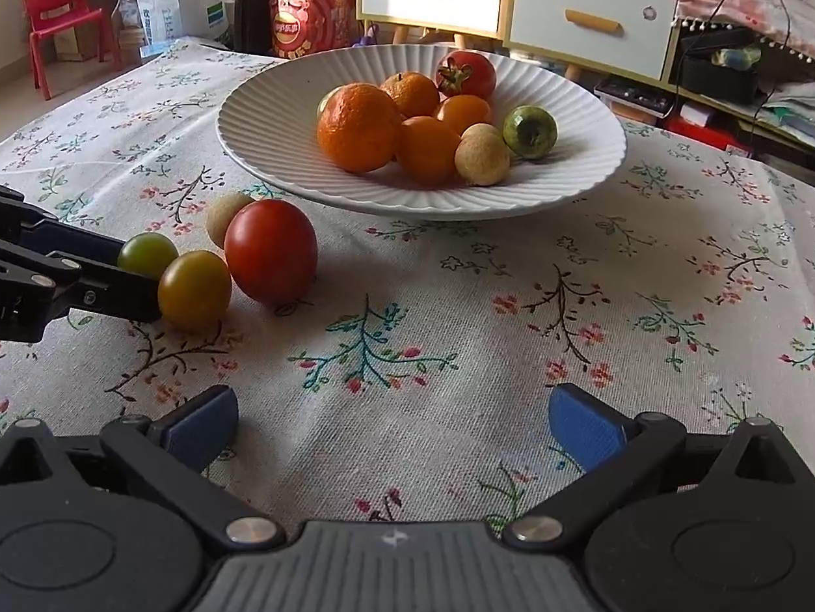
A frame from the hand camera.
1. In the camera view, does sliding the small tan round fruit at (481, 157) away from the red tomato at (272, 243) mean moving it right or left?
right
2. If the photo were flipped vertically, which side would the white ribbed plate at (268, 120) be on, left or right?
left
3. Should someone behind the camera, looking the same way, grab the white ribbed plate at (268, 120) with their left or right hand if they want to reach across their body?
right
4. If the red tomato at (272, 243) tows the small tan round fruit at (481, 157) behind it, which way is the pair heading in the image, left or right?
left
